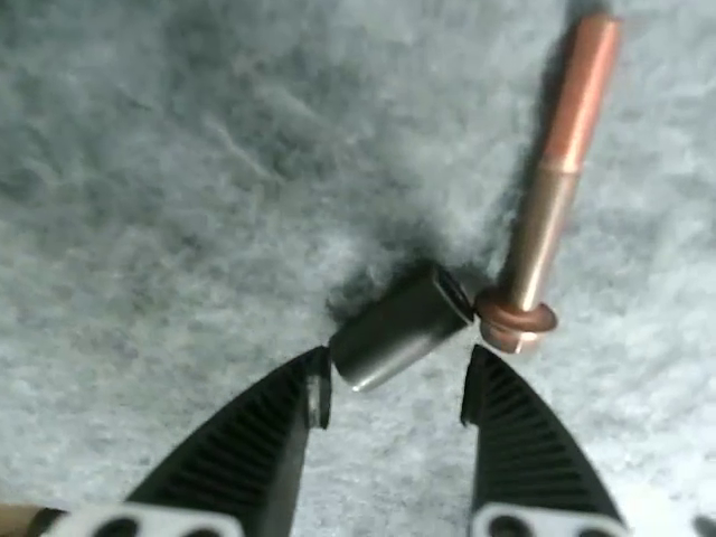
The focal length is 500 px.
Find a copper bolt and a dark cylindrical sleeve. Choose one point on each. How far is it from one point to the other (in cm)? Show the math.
Copper bolt: pixel (550, 190), depth ~ 11.0 cm
Dark cylindrical sleeve: pixel (399, 324), depth ~ 12.3 cm
Offset in the image plane ~ 4.4 cm
Depth offset = 12.3 - 11.0 = 1.3 cm
Straight-line distance = sqrt(offset in the image plane**2 + depth offset**2) = sqrt(4.4**2 + 1.3**2) = 4.6 cm
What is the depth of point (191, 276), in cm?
12.4
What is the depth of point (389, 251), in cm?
12.3
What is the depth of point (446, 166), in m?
0.112
